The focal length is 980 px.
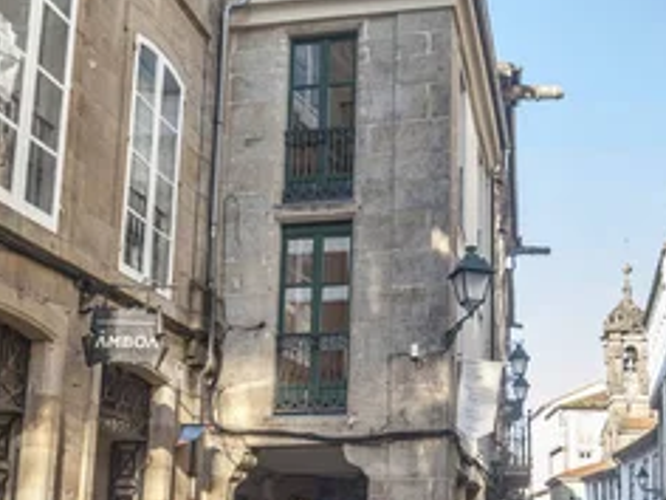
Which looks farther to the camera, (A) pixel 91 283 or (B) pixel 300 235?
(B) pixel 300 235

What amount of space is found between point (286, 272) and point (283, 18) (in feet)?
11.7

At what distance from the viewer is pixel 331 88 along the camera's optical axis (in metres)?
14.0

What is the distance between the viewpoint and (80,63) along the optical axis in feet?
34.6

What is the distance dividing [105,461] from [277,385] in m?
2.41

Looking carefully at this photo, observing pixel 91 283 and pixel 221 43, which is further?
pixel 221 43

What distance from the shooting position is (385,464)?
11.9 metres

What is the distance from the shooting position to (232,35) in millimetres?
14373

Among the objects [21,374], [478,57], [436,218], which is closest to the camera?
[21,374]

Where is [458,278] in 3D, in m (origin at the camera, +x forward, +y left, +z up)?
(11.44, -1.48, -0.33)

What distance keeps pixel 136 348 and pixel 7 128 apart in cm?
224

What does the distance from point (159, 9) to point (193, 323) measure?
373cm

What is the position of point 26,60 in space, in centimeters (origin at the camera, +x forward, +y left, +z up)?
(969, 272, 167)

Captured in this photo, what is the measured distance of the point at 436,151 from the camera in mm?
12818

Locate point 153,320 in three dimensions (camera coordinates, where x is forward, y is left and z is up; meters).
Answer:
(9.73, 1.68, -0.70)

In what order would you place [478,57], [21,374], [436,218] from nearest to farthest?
[21,374] → [436,218] → [478,57]

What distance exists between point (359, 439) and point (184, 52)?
5.35 m

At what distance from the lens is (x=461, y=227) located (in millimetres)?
14454

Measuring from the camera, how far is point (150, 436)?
1149 cm

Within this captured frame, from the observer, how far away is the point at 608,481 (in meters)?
44.4

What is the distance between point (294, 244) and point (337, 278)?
0.78 metres

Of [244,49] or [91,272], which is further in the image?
[244,49]

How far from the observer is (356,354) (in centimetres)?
1241
